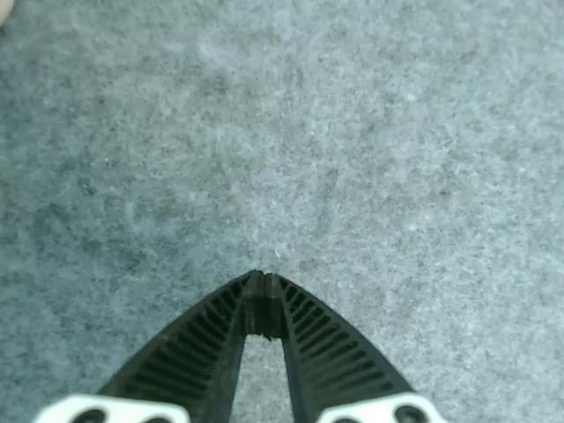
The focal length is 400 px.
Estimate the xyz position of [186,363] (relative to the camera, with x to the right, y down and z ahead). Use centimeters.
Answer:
(-2.2, 3.2, 8.5)

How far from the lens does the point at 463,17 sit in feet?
0.503

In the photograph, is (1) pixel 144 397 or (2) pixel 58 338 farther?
(2) pixel 58 338

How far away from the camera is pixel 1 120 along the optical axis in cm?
13.0

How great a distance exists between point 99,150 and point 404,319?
4.72 inches

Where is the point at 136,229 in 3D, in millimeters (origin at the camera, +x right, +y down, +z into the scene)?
(-52, 6, 132)

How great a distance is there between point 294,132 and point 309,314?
2.64 inches

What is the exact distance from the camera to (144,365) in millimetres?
82

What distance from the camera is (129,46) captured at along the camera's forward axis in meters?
0.137

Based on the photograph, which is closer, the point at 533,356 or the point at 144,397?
the point at 144,397

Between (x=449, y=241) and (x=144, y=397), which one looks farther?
(x=449, y=241)

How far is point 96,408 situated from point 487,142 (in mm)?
148

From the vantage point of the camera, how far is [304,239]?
13.9 centimetres

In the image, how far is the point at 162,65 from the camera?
5.41 inches

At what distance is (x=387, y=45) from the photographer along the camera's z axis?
149 millimetres

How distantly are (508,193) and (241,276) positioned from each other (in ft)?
0.342

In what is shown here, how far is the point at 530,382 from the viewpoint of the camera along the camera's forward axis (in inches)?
5.72

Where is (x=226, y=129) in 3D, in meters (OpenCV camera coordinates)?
(-0.023, -0.029, 0.138)

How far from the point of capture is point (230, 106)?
0.456ft

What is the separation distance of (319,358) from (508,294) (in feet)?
0.310

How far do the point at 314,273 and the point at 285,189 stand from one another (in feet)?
0.102
